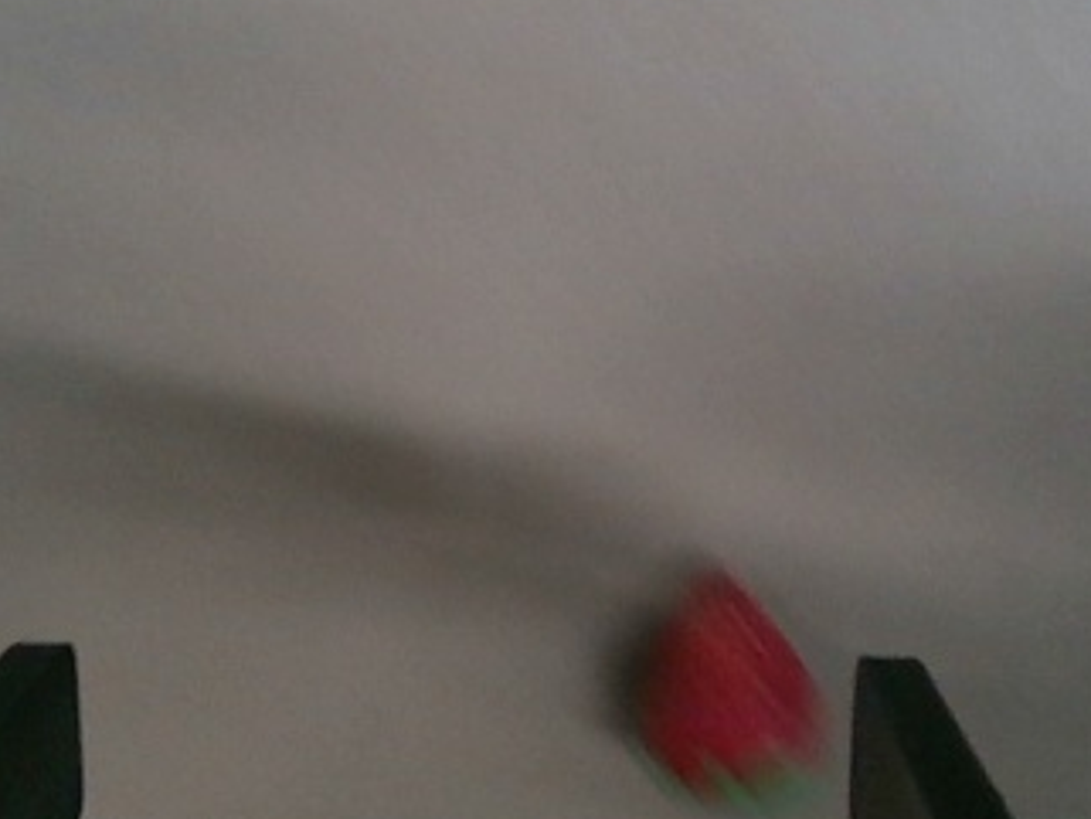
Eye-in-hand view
Could a parallel gripper set to 2.2 centimeters close around the red strawberry?
A) No
B) Yes
Answer:
A
How far off is the red strawberry from whoever took this picture?
A) 43.2 centimeters
B) 21.4 centimeters
Answer:
B
